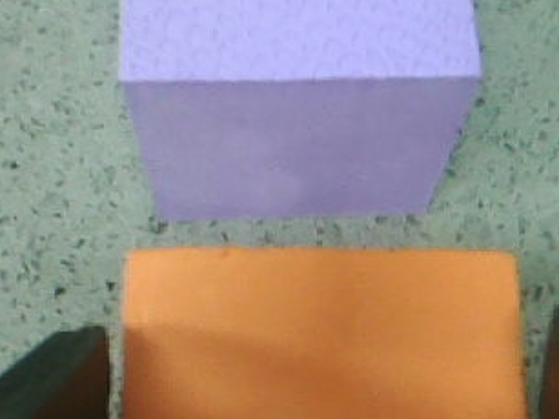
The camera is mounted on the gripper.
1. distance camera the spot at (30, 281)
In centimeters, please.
Around 19.5 cm.
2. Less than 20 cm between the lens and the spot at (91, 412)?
yes
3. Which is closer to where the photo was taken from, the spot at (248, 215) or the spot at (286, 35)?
Pretty sure it's the spot at (286, 35).
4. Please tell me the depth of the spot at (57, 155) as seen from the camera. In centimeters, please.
Maybe 20.6 cm.
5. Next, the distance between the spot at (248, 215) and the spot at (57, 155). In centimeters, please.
Around 4.6 cm, point to point.
